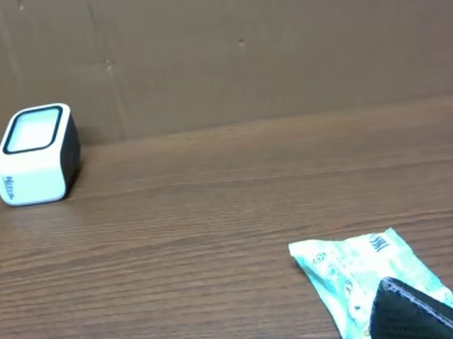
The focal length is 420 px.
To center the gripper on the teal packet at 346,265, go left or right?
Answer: Right.
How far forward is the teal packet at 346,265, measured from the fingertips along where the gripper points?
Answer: About 6.8 inches.
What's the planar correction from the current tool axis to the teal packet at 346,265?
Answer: Right 5.2 inches / down 5.4 inches.
